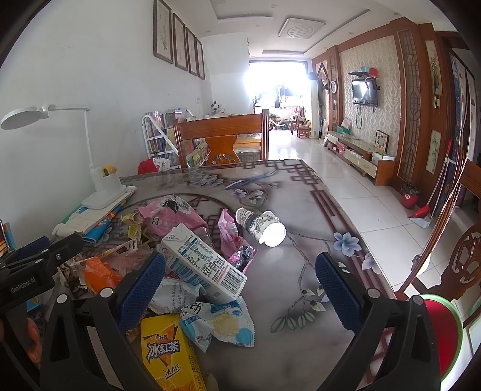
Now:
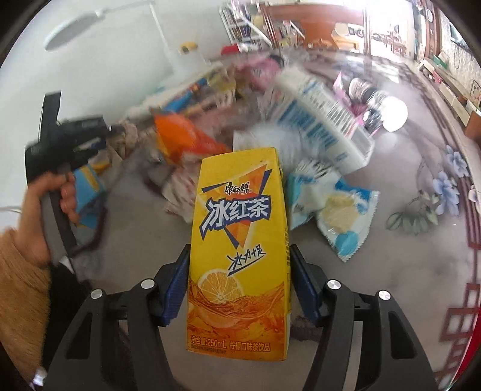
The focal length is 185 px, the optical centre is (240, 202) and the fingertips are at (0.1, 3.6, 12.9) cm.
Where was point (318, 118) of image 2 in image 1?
[194, 271]
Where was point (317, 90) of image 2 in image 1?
[195, 247]
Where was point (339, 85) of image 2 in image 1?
[223, 221]
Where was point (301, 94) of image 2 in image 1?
[181, 254]
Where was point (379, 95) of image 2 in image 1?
[259, 221]
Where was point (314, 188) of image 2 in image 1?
[200, 321]
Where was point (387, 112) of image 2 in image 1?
[265, 236]
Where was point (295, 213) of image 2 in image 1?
[199, 342]
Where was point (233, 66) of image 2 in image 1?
[138, 212]
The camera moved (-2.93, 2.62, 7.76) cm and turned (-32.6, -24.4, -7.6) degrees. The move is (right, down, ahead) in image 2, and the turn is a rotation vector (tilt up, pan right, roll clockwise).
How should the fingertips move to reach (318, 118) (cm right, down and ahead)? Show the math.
Same point in image 1: (194, 271)
Lens distortion: too large to triangulate
Depth ≈ 13.4 cm
Right of the camera ≈ 6.5 cm
Down from the camera ≈ -7.1 cm
From the fingertips = (right, down, depth) − fingertips = (6.5, -7.1, 13.4) − (0.1, 3.6, 12.9) = (6.4, -10.7, 0.5) cm
Is that point where the fingertips would close? no
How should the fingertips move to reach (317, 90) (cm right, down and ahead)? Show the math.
Same point in image 1: (195, 247)
Lens distortion: too large to triangulate
Depth ≈ 12.6 cm
Right of the camera ≈ 6.6 cm
Down from the camera ≈ -9.6 cm
From the fingertips = (right, down, depth) − fingertips = (6.6, -9.6, 12.6) − (0.1, 3.6, 12.9) = (6.5, -13.2, -0.3) cm
Is that point where the fingertips would close? no
